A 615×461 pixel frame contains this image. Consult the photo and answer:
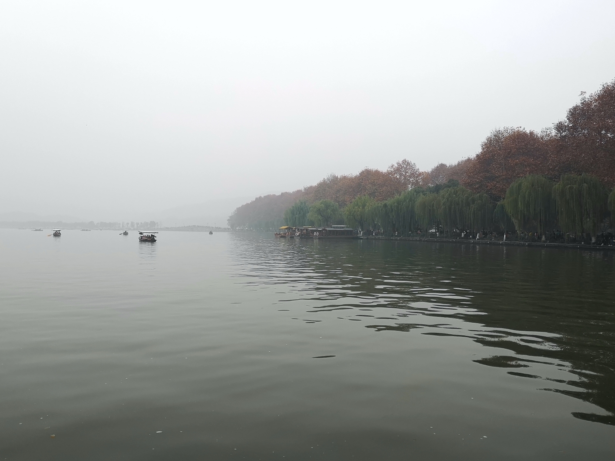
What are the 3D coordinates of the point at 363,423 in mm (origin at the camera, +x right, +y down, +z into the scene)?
(667, 2321, 5822)

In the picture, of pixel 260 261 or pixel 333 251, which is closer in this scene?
pixel 260 261

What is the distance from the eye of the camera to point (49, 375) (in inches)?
305

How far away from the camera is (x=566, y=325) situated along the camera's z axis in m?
11.8

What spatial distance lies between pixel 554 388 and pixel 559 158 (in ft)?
178

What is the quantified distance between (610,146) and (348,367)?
163 ft

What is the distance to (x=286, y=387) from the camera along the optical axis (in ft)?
23.5

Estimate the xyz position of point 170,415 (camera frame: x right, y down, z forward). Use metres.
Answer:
(-1.71, 2.32, 6.03)

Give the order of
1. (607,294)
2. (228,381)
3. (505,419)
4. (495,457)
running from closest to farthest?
(495,457) < (505,419) < (228,381) < (607,294)

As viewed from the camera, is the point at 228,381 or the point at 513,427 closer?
the point at 513,427

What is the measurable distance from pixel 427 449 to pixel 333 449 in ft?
3.28

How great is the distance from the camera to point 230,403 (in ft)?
21.3

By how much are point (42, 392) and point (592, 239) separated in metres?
52.4

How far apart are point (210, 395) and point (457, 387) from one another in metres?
3.60

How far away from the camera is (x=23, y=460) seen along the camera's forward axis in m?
4.89

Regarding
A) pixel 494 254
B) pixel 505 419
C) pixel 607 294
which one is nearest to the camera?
pixel 505 419

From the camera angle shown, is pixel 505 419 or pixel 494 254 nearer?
pixel 505 419

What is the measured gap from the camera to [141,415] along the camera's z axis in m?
6.04

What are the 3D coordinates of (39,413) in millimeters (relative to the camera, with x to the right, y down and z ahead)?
(-3400, 2326, 6120)

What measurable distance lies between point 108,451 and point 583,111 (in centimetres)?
5920

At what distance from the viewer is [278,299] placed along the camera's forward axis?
1618 cm

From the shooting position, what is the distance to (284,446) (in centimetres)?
520

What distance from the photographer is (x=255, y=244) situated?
69.3m
